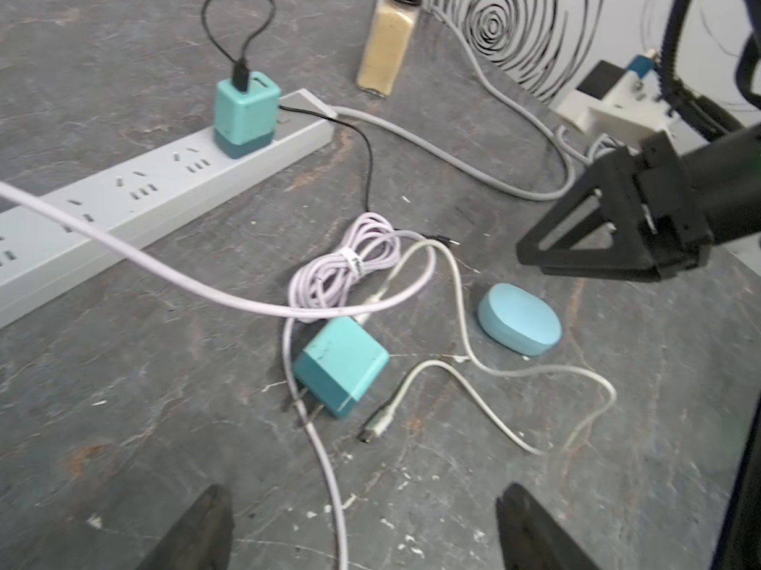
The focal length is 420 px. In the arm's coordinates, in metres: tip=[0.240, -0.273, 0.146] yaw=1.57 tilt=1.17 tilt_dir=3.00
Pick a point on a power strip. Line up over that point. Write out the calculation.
Power strip: at (17, 260)
Spot straight below the gripper: (274, 562)
Gap right in the picture ~ -0.154 m
Gap up in the picture ~ 0.119 m
Picture right, in the arm's axes = (cos(yaw), sin(yaw)) = (cos(1.57), sin(1.57)) = (0.001, 1.000)
Picture up, in the arm's axes = (-sin(yaw), cos(yaw)) = (-1.000, 0.001)
Move = gap right * picture right + gap up * picture up = -0.154 * (0.001, 1.000) + 0.119 * (-1.000, 0.001) = (-0.119, -0.154) m
Goal = tip + move = (0.240, -0.273) + (-0.119, -0.154) = (0.121, -0.427) m
Distance to move = sqrt((-0.119)**2 + (-0.154)**2) = 0.195 m
Lined up already (within 0.02 m)? 0.195 >= 0.02, so no
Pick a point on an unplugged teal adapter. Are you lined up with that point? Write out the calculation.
Unplugged teal adapter: at (342, 360)
Spot straight below the gripper: (274, 562)
Gap right in the picture ~ 0.024 m
Gap up in the picture ~ 0.087 m
Picture right, in the arm's axes = (cos(yaw), sin(yaw)) = (cos(1.57), sin(1.57)) = (0.001, 1.000)
Picture up, in the arm's axes = (-sin(yaw), cos(yaw)) = (-1.000, 0.001)
Move = gap right * picture right + gap up * picture up = 0.024 * (0.001, 1.000) + 0.087 * (-1.000, 0.001) = (-0.087, 0.024) m
Goal = tip + move = (0.240, -0.273) + (-0.087, 0.024) = (0.153, -0.249) m
Distance to move = sqrt((-0.087)**2 + 0.024**2) = 0.090 m
Lined up (within 0.02 m)? 0.090 >= 0.02, so no
